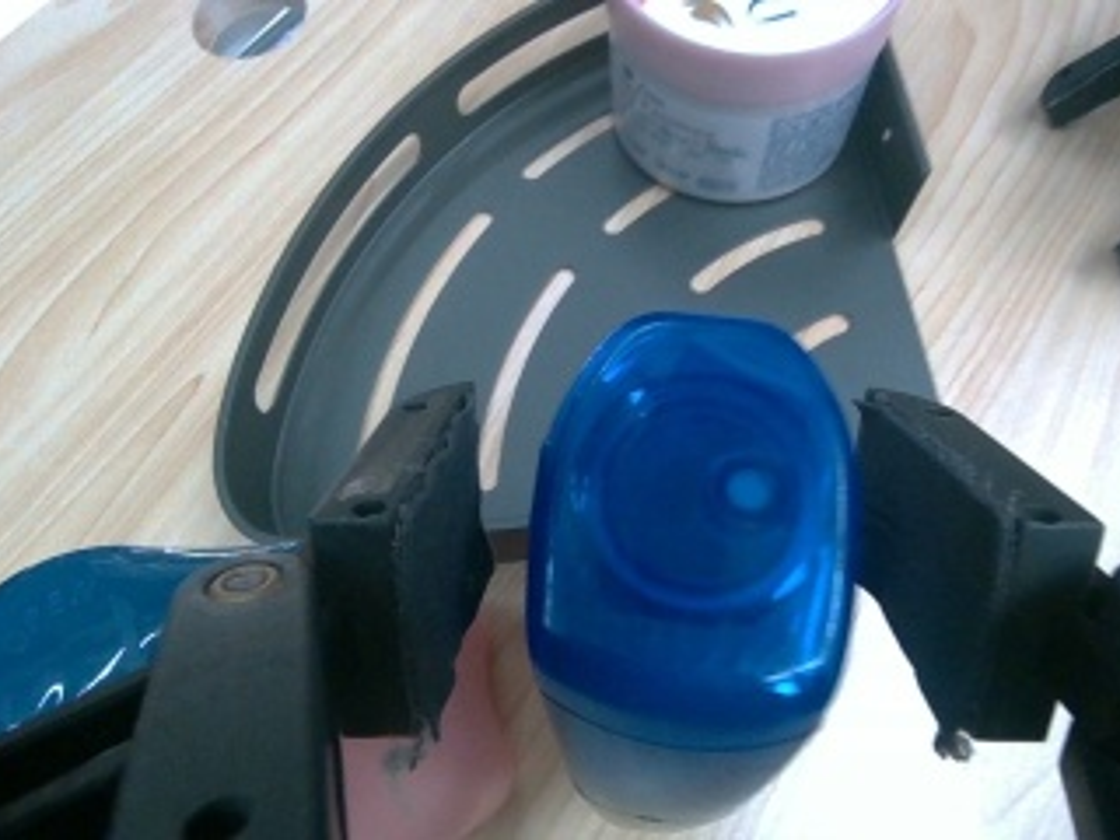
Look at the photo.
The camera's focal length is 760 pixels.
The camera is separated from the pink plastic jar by 237 millimetres.
